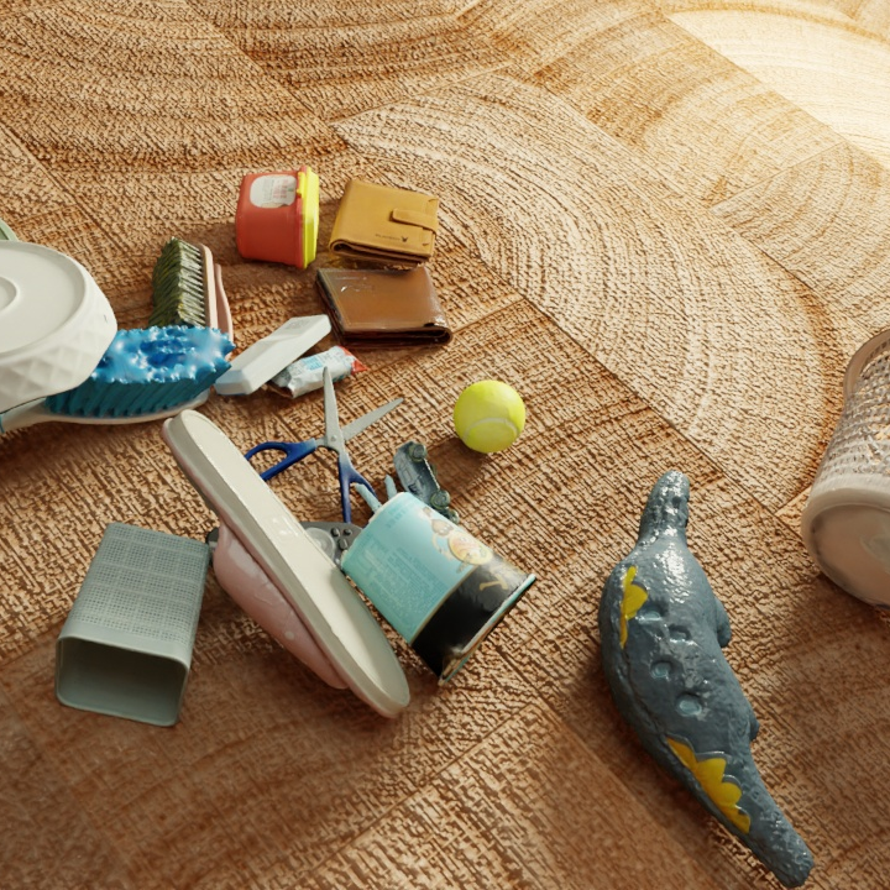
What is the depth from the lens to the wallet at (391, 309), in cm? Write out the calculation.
Edges: (317, 270), (449, 338)
True size across the line of sight ≈ 14.7 cm
Apparent size = √((449 - 317)² + (338 - 270)²) = 148 px
Focal length ≈ 1130 px
Depth = focal length × true size / apparent size = 1130 × 14.7 / 148 = 112.2 cm
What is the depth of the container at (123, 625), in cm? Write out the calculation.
Edges: (153, 530), (110, 716)
True size across the line of sight ≈ 13.6 cm
Apparent size = √((153 - 110)² + (716 - 530)²) = 191 px
Depth = focal length × true size / apparent size = 1130 × 13.6 / 191 = 80.5 cm
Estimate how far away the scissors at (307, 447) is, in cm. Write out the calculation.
Edges: (327, 366), (267, 480)
True size across the line of sight ≈ 11.1 cm
Apparent size = √((327 - 267)² + (480 - 366)²) = 129 px
Depth = focal length × true size / apparent size = 1130 × 11.1 / 129 = 97.2 cm
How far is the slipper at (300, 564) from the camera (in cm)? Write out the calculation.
Edges: (183, 410), (399, 713)
True size across the line of sight ≈ 27.2 cm
Apparent size = √((399 - 183)² + (713 - 410)²) = 372 px
Depth = focal length × true size / apparent size = 1130 × 27.2 / 372 = 82.6 cm
